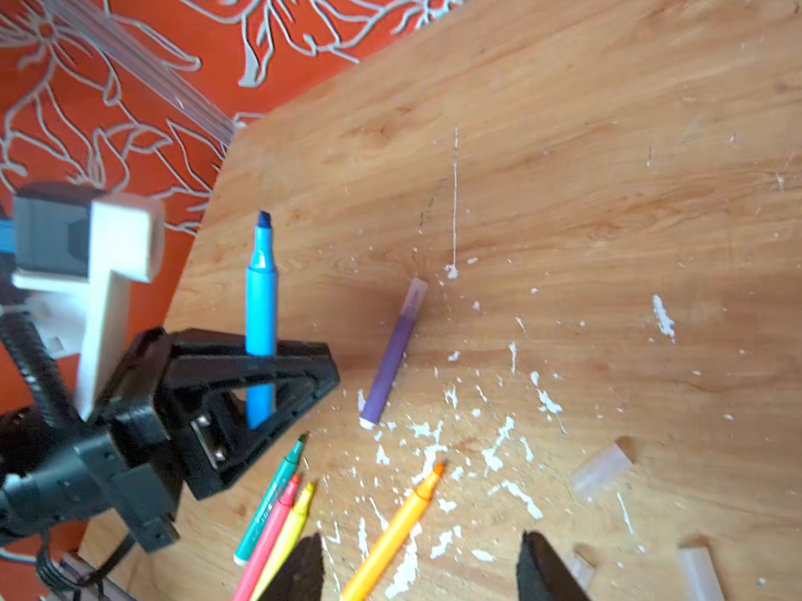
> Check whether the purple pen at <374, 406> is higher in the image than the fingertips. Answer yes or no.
yes
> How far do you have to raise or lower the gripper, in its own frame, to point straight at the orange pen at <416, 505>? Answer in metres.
down: 0.169 metres
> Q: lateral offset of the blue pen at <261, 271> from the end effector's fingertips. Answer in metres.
left: 0.074 metres
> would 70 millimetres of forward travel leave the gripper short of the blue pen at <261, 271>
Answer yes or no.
yes
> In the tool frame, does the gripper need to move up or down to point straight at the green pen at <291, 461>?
down
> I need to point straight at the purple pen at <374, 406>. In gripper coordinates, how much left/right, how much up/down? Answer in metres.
left: 0.037 metres and down: 0.143 metres
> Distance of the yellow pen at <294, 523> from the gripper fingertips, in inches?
around 12.7 inches
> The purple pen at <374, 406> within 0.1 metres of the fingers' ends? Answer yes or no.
no
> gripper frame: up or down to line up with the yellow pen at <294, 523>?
down
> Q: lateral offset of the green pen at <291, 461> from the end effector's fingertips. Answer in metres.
left: 0.120 metres
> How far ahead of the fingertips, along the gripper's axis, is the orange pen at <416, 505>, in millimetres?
around 156 millimetres
